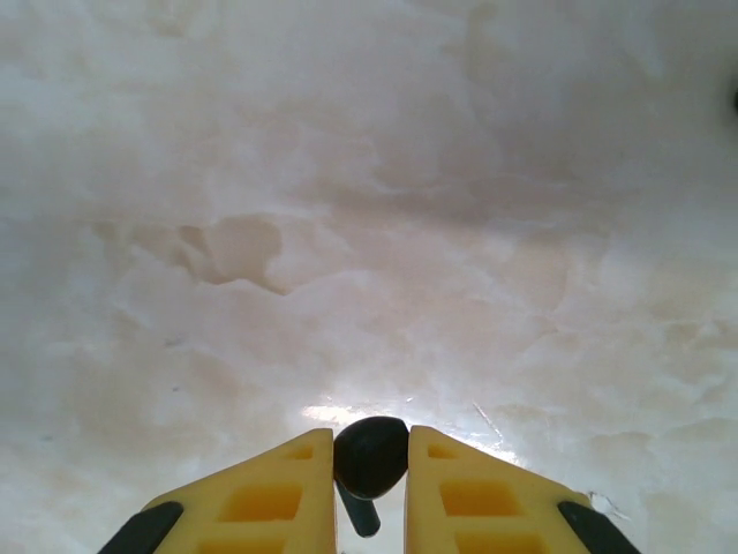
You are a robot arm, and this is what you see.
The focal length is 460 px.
point [329, 199]-point [133, 313] closer to camera: Point [329, 199]
distance camera to point [466, 351]: 0.16m
distance camera to point [190, 268]: 0.17m
estimated 3D distance, point [466, 351] to point [170, 237]: 0.12m
